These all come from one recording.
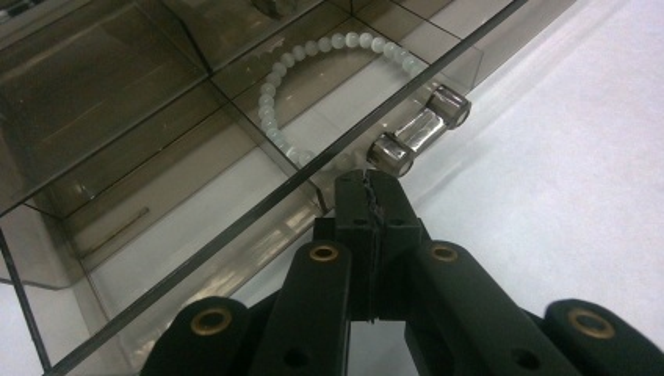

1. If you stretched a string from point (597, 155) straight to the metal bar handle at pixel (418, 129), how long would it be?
The distance is about 6.5 cm.
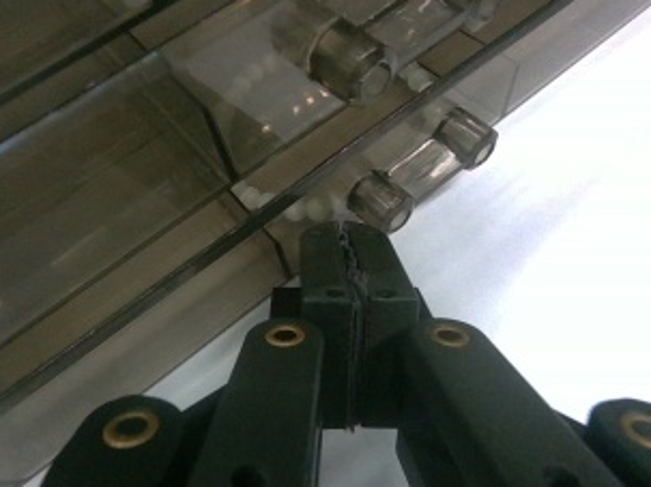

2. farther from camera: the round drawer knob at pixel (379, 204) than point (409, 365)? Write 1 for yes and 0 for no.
1
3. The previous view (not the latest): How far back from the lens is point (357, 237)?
Somewhere near 6.8 cm.
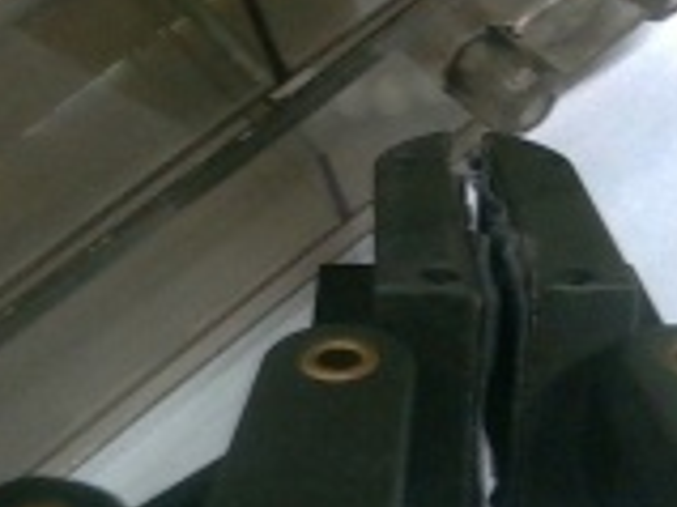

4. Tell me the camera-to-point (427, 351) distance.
Somewhere near 7.1 cm.
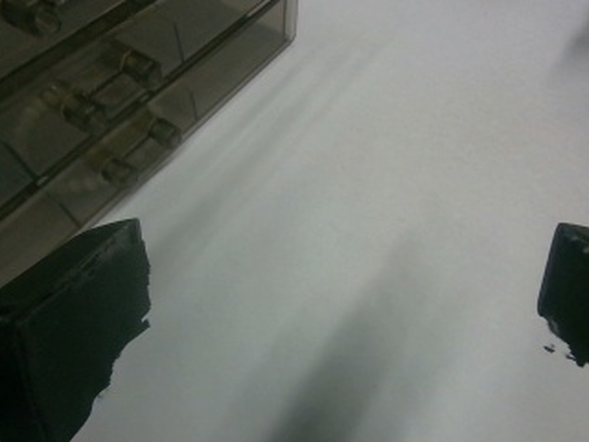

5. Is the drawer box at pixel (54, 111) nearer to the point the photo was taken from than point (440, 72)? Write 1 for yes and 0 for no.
1
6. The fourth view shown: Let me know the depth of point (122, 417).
Depth: 13.1 cm.
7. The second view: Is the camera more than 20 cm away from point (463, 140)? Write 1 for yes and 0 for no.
0
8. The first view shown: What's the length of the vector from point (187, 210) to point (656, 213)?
Close to 14.6 cm.
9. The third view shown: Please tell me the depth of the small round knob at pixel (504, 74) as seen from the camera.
Around 10.7 cm.
